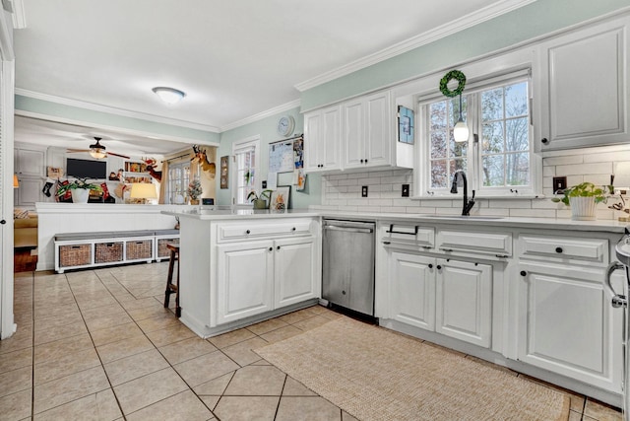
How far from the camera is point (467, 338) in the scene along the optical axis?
7.13 ft

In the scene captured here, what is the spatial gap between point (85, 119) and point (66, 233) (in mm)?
1760

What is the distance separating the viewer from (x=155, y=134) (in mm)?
5426

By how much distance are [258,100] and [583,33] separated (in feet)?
12.0

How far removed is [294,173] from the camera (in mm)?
4484

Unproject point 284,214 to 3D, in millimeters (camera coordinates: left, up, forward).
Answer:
(276, -36, 2885)

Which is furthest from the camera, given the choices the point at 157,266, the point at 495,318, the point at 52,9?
the point at 157,266

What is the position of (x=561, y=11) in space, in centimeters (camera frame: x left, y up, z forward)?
(-166, 134, 211)

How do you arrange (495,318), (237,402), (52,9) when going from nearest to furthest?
(237,402)
(495,318)
(52,9)

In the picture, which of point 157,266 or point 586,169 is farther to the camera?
point 157,266

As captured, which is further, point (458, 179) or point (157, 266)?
point (157, 266)

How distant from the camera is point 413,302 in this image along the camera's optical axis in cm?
247

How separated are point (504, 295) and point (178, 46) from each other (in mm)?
3491

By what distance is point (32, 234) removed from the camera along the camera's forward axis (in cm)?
642

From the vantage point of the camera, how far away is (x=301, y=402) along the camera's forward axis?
1.69 meters

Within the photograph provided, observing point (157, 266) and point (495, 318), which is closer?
point (495, 318)

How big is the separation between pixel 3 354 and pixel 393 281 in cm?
286

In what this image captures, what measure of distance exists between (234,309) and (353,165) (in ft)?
5.92

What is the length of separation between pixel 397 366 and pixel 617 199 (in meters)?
1.78

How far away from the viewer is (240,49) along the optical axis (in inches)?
124

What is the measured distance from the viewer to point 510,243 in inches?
78.4

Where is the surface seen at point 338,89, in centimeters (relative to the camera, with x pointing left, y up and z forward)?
(-26, 137, 355)

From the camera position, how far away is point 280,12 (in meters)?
2.53
